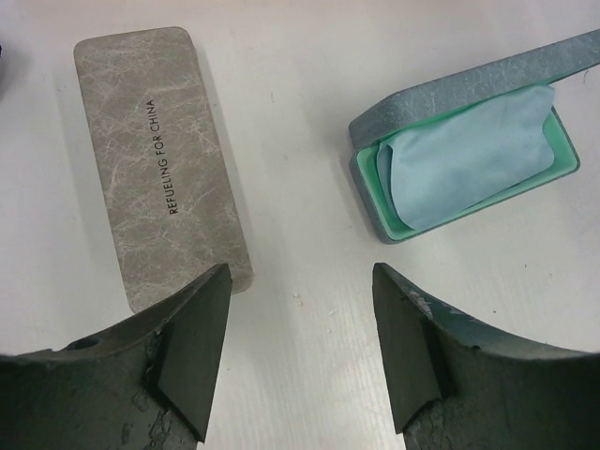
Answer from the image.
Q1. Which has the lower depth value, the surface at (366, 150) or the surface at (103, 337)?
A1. surface at (103, 337)

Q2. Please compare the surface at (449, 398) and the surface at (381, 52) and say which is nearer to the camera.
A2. surface at (449, 398)

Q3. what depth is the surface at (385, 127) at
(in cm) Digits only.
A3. 18.5

